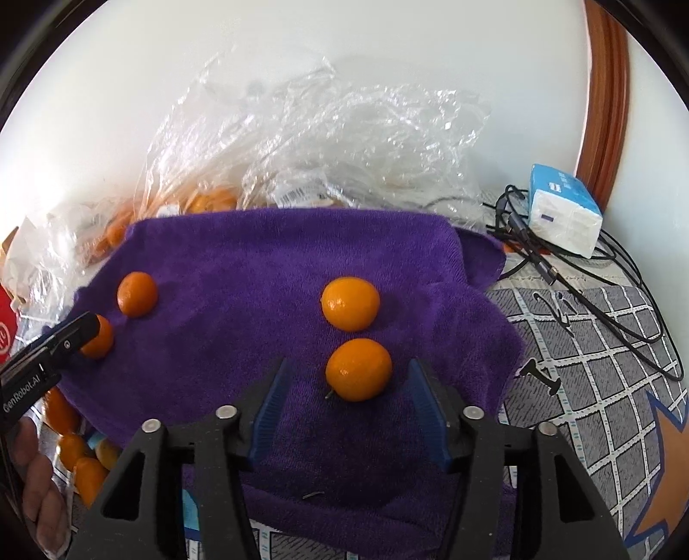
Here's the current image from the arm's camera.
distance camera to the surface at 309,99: 243 millimeters
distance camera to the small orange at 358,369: 120 millimeters
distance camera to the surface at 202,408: 129 millimeters
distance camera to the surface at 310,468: 107 millimeters
